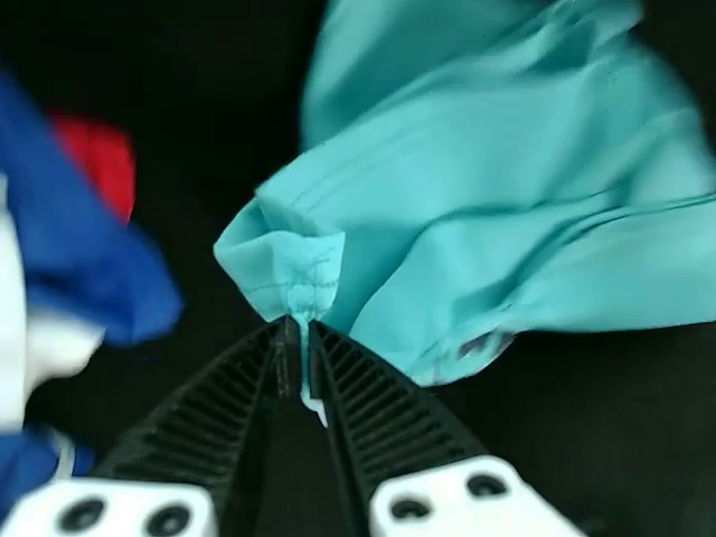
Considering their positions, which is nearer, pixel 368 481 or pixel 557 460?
pixel 368 481

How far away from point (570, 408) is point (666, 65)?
17.7 cm

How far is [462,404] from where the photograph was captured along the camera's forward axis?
279 mm

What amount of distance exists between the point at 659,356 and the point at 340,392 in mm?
225

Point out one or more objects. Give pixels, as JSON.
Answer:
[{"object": "teal shirt", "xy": [481, 190]}]

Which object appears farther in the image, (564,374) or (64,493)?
(564,374)

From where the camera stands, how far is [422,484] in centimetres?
7.7

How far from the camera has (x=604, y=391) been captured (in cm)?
26.8

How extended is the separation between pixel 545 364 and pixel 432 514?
218 mm

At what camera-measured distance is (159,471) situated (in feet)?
0.27

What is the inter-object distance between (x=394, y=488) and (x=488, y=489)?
1.5cm

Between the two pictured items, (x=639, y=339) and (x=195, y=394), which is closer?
(x=195, y=394)

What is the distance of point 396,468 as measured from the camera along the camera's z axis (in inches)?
3.28

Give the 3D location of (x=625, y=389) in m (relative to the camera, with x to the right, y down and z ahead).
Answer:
(0.141, 0.063, 0.267)

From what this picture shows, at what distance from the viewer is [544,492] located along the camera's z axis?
0.913ft

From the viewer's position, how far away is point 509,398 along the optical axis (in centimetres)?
27.6

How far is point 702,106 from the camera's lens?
23.9 centimetres

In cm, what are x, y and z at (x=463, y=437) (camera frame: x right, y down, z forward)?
(1.9, 3.0, 8.9)
